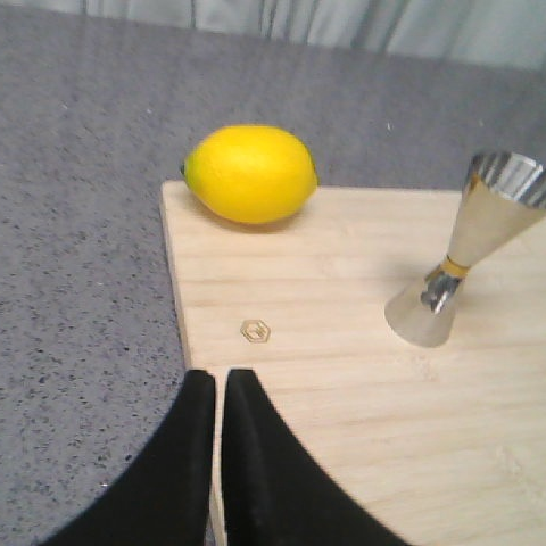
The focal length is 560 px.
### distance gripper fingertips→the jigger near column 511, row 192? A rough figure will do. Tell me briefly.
The gap is 0.24 m.

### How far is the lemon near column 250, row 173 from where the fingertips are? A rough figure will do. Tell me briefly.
0.24 m, roughly.

